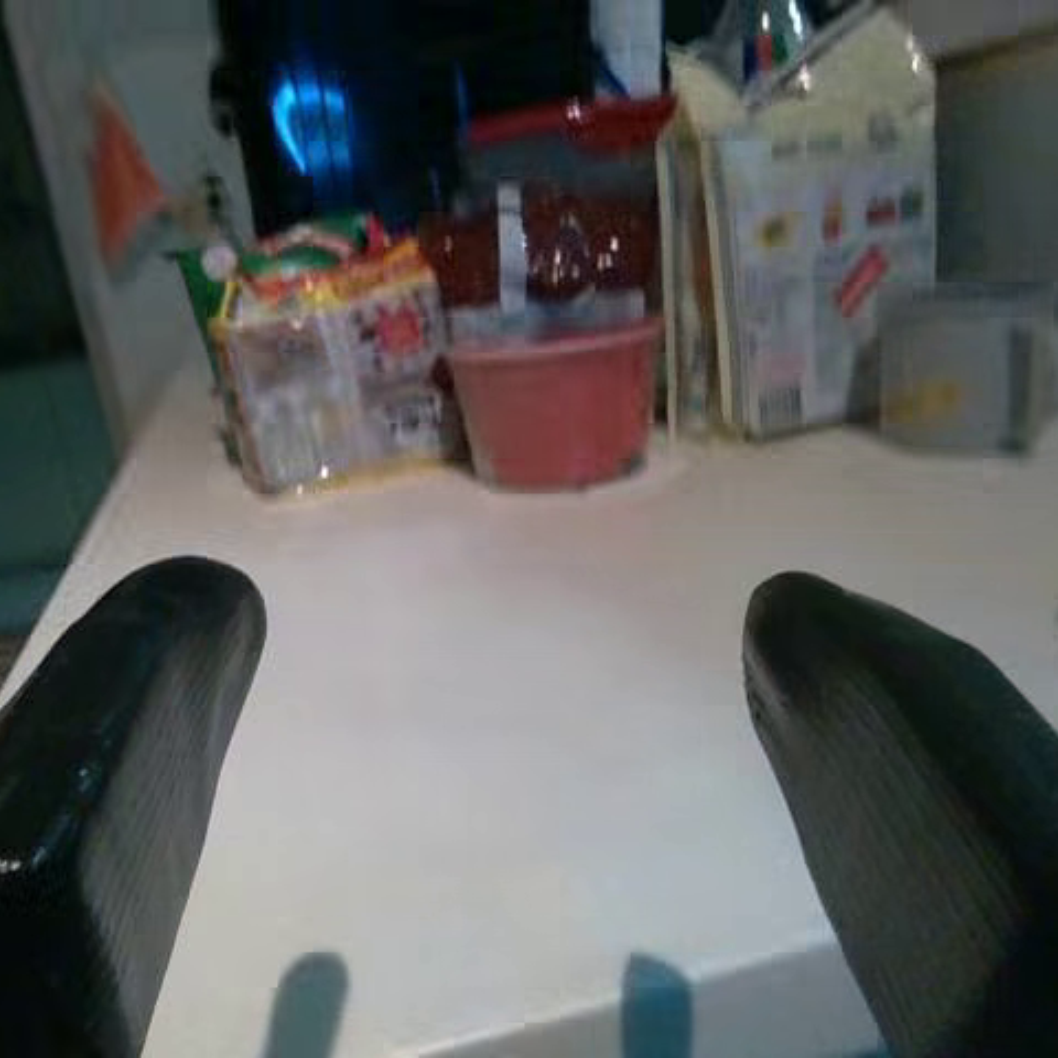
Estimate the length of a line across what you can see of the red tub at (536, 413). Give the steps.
Real size ≈ 10.5 cm
Edges: (465, 423), (651, 399)
Size in pixels = √((651 − 465)² + (423 − 399)²) = 188 px
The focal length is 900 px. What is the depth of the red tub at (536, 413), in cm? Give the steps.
Depth = focal length × real size / size in pixels = 900 × 10.5 / 188 = 50.3 cm
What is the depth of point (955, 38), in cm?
48.8
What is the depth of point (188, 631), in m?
0.082
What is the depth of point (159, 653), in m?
0.076
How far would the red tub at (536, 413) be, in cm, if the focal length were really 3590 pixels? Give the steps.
Depth = focal length × real size / size in pixels = 3590 × 10.5 / 188 = 200.5 cm
